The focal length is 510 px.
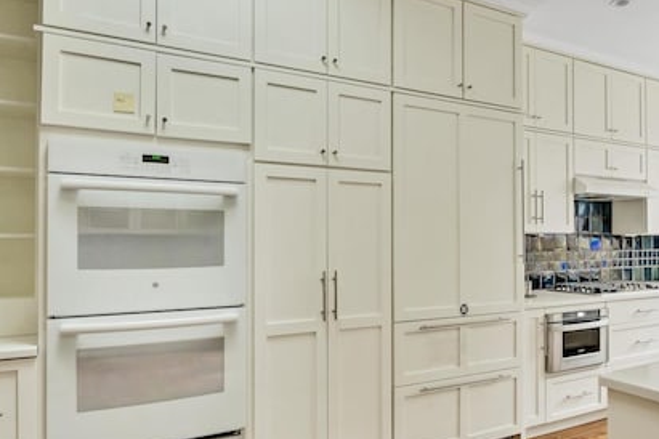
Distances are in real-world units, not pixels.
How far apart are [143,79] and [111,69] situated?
12 cm

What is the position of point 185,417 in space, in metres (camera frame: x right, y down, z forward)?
(-0.59, 0.83, 2.22)

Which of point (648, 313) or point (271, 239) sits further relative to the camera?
point (648, 313)

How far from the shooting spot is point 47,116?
6.78 ft

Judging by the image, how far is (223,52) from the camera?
2.33 m

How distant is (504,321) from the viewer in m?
2.93

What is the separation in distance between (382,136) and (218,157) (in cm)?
83

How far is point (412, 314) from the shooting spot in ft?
8.74

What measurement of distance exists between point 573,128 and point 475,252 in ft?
4.82

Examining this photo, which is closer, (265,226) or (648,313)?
(265,226)

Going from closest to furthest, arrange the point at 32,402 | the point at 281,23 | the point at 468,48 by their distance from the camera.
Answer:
the point at 32,402
the point at 281,23
the point at 468,48

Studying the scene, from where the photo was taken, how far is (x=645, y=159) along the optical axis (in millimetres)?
3954

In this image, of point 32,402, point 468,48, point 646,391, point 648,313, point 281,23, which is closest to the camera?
point 646,391

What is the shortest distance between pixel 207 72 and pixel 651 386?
2.01m

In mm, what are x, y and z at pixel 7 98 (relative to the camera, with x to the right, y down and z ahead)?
(-1412, -536, 2455)

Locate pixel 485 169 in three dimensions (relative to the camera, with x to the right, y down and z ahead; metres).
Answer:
(0.91, -0.29, 2.91)

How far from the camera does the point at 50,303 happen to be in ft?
6.74

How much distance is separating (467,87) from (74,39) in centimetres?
191

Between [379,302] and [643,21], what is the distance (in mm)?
2617

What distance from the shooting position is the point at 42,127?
207cm

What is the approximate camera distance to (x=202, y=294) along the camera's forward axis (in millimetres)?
2256

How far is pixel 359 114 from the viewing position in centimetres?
258

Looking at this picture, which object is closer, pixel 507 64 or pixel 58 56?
pixel 58 56
